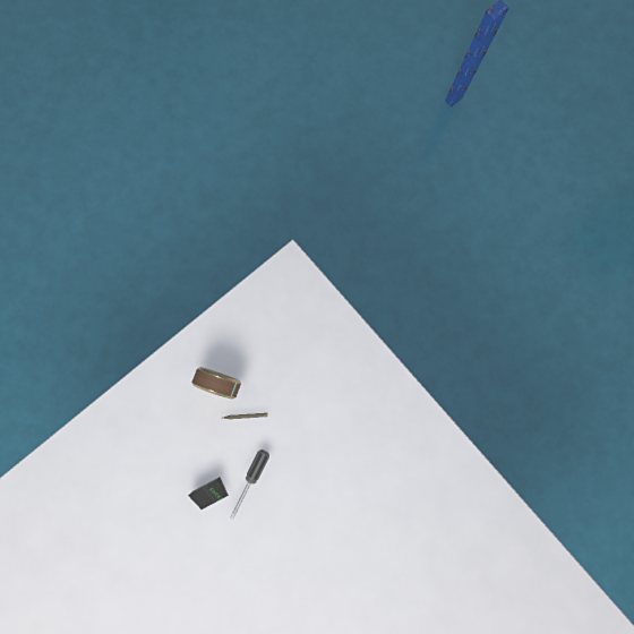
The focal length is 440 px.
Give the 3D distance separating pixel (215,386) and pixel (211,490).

19.7cm

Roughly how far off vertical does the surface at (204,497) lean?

48°

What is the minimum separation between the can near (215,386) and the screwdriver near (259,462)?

10.8cm

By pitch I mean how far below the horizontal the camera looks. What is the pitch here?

81°

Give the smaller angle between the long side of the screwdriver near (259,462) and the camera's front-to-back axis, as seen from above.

23°

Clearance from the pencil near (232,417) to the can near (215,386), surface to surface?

3.7cm

